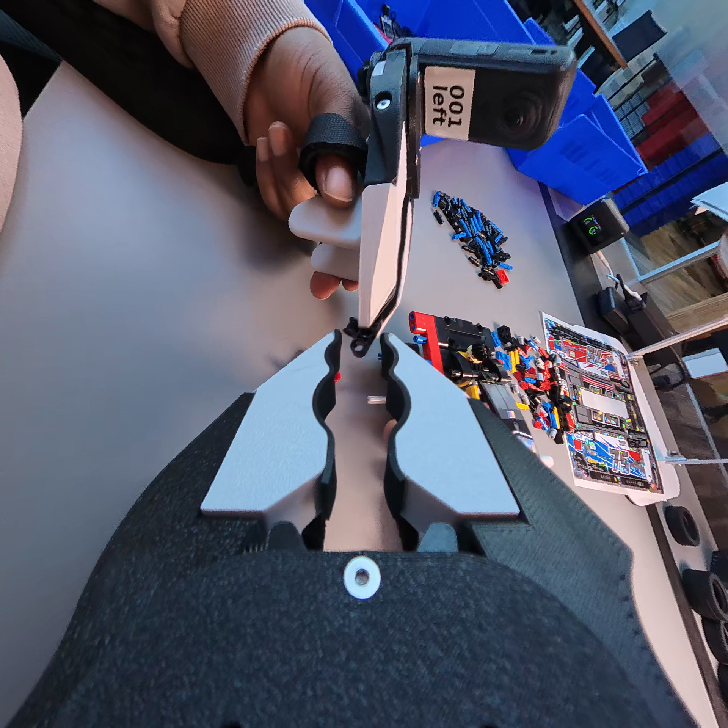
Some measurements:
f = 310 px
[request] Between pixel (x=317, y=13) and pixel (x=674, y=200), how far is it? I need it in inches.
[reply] About 201.7 inches.
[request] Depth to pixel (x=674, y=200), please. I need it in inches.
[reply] About 139.8 inches.
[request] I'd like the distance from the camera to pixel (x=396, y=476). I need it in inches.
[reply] About 2.8 inches.
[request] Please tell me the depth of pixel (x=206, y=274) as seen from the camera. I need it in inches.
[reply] About 7.2 inches.
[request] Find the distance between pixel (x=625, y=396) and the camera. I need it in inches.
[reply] About 15.6 inches.
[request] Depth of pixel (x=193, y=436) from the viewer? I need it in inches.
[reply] About 6.0 inches.
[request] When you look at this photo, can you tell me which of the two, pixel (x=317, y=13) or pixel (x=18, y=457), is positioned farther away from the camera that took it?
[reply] Pixel (x=317, y=13).
